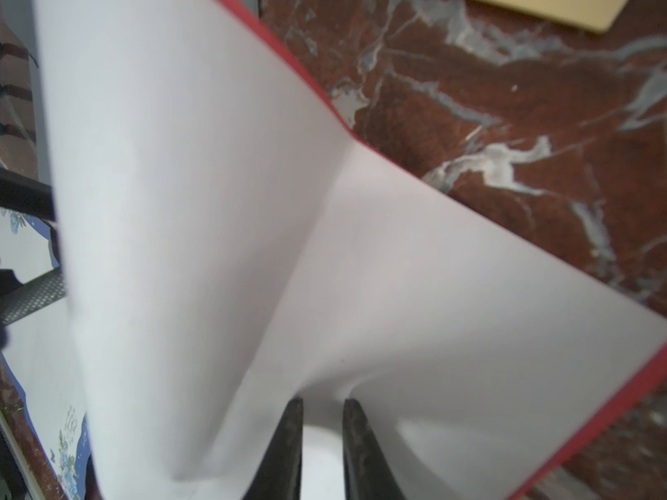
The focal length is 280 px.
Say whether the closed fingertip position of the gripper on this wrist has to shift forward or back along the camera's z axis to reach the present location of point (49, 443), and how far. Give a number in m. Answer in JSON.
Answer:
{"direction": "forward", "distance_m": 0.114}

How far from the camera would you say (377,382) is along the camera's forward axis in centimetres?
9.0

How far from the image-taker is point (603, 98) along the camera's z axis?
0.216ft

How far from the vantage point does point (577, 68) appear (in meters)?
0.07

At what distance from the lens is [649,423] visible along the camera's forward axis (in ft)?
0.21

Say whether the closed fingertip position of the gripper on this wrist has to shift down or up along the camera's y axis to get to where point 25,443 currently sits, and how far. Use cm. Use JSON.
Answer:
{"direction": "down", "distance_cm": 11.9}

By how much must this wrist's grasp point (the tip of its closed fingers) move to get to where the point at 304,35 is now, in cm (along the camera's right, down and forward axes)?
(-0.7, -12.1, 0.3)

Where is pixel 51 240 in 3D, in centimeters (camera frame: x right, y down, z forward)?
(-20.3, -0.6, 19.2)

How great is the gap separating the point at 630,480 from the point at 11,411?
1.499 ft

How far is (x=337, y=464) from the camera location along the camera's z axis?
98mm

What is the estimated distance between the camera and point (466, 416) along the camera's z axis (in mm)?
80

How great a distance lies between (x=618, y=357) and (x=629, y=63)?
0.199 ft

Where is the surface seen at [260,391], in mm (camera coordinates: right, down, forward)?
(-29, 52, 109)

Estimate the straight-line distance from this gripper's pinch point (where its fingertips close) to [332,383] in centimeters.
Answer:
0.9

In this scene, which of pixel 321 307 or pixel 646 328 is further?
pixel 321 307

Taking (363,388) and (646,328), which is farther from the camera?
(363,388)

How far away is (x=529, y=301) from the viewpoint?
72mm

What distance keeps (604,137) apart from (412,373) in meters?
0.07

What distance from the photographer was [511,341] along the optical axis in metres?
0.07

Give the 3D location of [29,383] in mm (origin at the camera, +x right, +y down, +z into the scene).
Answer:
(-264, 108, 230)

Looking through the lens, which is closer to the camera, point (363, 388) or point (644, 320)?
point (644, 320)

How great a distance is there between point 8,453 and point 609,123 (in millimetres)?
485

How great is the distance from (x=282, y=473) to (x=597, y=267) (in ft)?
0.28

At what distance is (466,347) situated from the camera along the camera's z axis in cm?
7.9

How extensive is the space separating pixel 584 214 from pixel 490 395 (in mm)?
48
